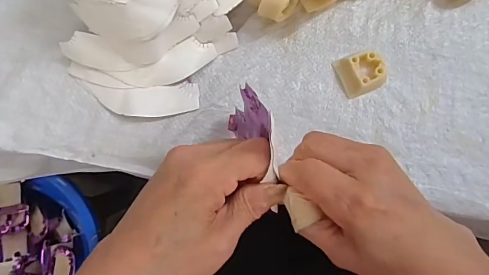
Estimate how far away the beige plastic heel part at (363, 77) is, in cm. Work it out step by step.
Endpoints: (339, 83), (385, 63)
True span ≈ 4.7 cm
Apparent span = √((385 - 339)² + (83 - 63)²) = 50 px
Focal length ≈ 390 px
Distance = focal length × true span / apparent span = 390 × 4.7 / 50 = 36.7 cm
